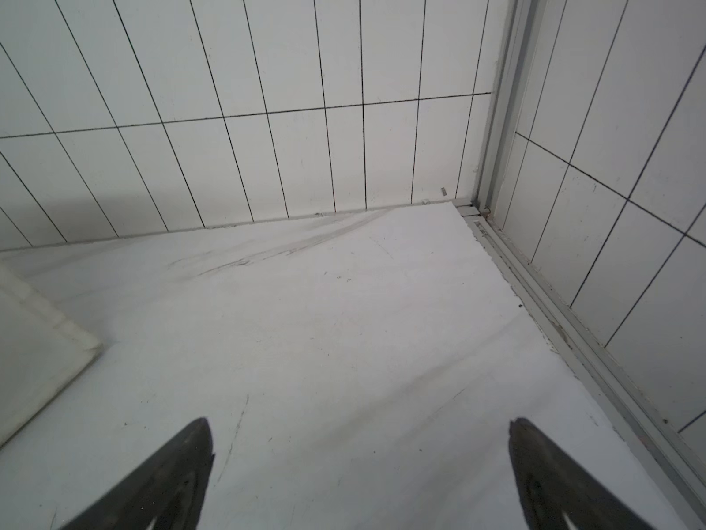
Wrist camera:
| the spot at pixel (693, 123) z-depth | 8.3 inches |
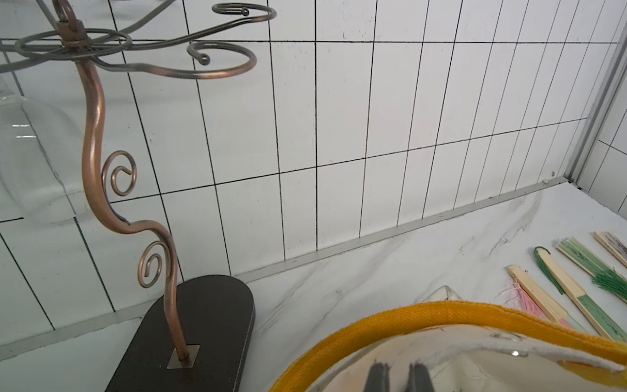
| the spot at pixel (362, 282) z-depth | 19.8 inches |
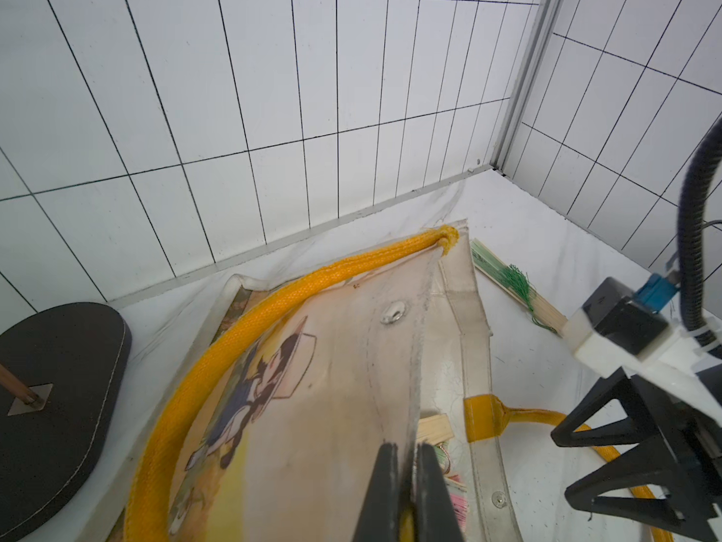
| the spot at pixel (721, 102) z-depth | 17.8 inches |
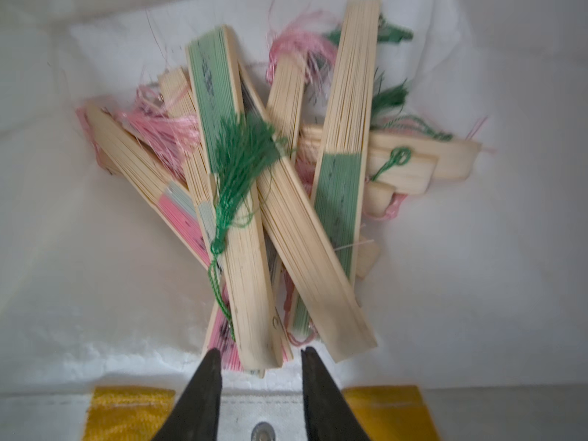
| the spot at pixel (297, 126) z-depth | 6.6 inches |
